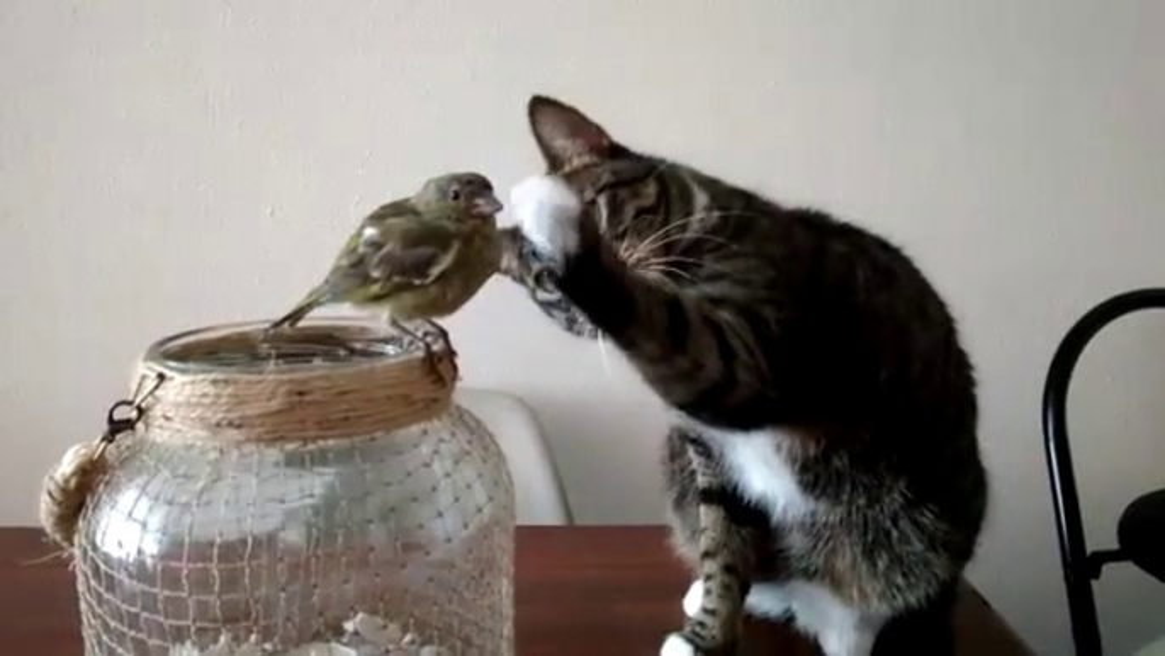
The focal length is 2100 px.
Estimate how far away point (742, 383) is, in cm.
116.8
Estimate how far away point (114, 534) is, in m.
1.038
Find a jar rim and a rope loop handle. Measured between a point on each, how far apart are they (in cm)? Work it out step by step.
Jar rim: at (282, 349), depth ≈ 103.1 cm
Rope loop handle: at (89, 466), depth ≈ 102.0 cm
Difference across the image ≈ 10.8 cm
Depth difference = 103.1 − 102.0 = 1.1 cm
Distance = √(difference across the image² + depth difference²) = √(10.8² + 1.1²) = 10.9 cm
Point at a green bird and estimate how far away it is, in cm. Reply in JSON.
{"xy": [416, 257], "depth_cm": 100.5}
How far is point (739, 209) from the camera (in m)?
1.274
